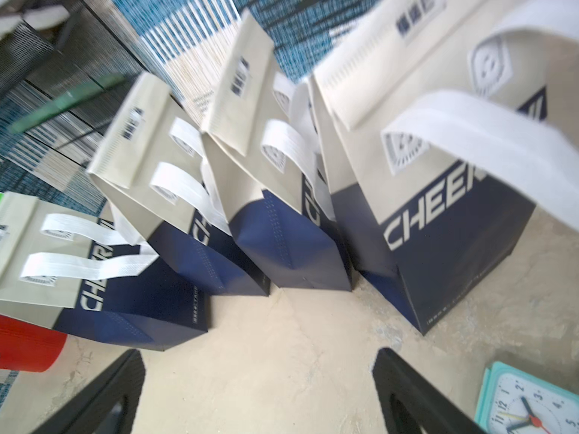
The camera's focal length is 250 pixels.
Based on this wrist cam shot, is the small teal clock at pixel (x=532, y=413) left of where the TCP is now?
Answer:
No.
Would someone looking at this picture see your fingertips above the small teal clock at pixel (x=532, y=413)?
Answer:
Yes.
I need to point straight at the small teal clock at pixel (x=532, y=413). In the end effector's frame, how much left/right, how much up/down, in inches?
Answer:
8.3 right and 4.8 down
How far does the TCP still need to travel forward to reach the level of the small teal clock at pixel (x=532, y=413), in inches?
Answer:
2.1
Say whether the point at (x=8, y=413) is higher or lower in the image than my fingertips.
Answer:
Lower.
